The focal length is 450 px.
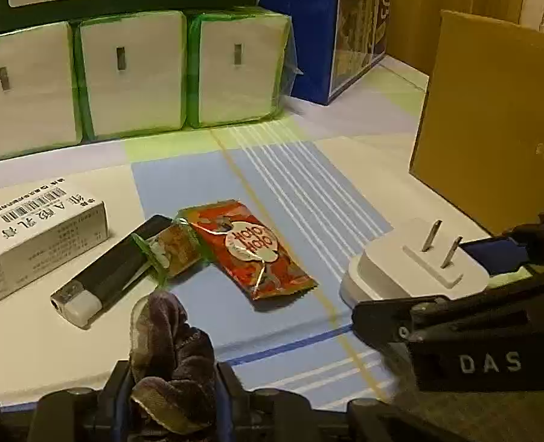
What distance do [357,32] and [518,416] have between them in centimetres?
41.1

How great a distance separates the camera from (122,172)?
0.294 metres

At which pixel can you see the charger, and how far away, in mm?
(412, 266), 205 mm

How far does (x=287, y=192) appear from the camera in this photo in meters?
0.297

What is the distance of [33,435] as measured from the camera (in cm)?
7.0

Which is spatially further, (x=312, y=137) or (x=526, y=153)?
(x=312, y=137)

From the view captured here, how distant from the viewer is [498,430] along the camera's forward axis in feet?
0.559

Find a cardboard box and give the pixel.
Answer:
(538, 133)

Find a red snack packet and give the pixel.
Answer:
(252, 257)

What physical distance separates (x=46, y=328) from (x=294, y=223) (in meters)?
0.153

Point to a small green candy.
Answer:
(173, 251)

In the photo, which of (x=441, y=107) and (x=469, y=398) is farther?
(x=441, y=107)

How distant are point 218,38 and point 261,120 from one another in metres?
0.087

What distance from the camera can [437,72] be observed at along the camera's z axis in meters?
0.291

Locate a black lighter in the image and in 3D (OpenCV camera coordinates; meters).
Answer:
(107, 281), at (-0.076, 0.028, 0.198)

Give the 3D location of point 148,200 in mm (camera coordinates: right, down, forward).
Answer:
(-75, -13, 271)

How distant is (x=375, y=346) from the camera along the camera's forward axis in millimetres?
201

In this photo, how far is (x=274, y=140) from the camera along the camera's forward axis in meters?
0.355

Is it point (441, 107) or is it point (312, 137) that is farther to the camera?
point (312, 137)

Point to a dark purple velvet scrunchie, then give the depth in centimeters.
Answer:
(173,363), 13.9 centimeters

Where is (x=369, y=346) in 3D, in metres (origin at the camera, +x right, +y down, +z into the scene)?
(0.047, 0.057, 0.201)

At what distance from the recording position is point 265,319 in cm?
20.6

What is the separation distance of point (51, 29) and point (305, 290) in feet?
0.770
